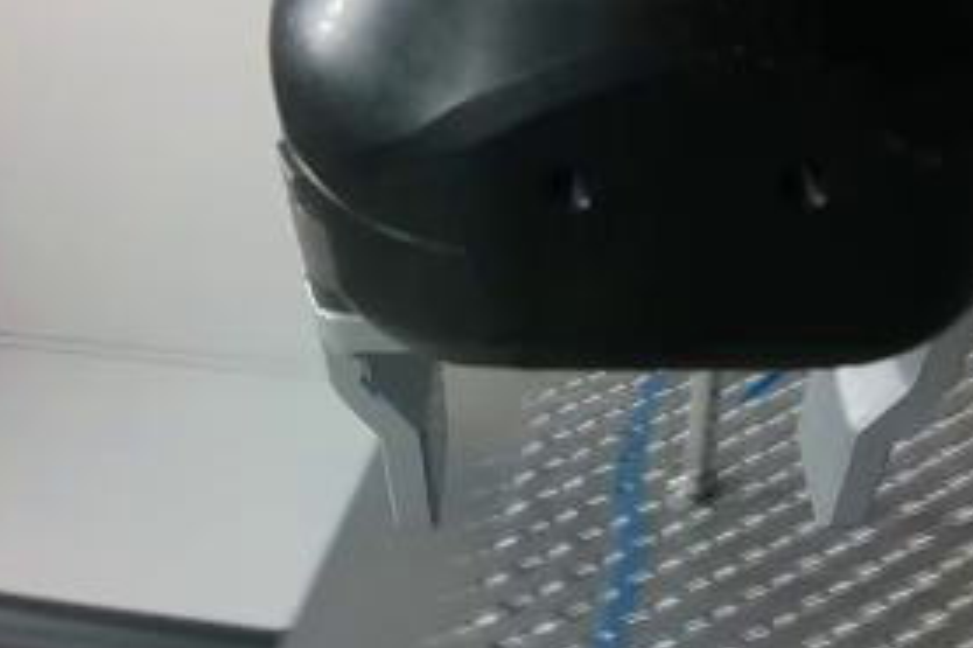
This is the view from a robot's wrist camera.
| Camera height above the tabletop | 26.5 cm. |
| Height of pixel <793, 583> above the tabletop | 0.0 cm. |
